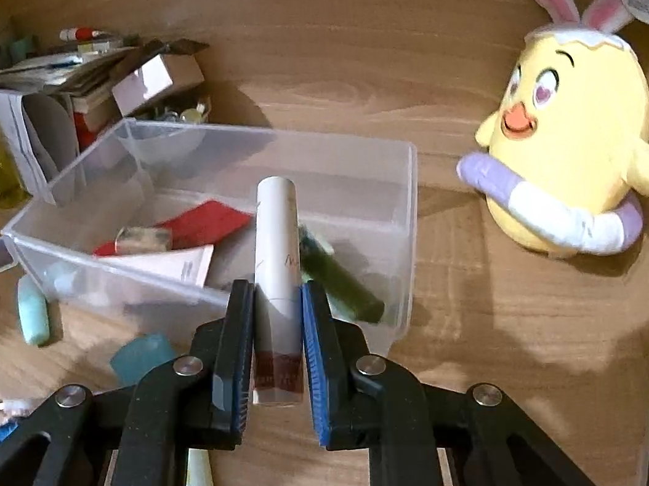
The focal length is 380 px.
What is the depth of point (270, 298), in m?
0.111
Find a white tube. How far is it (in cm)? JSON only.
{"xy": [277, 277], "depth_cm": 11.7}
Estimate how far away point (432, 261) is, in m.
0.270
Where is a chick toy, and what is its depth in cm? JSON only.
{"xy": [569, 148], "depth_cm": 18.7}
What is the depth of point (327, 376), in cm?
7.2
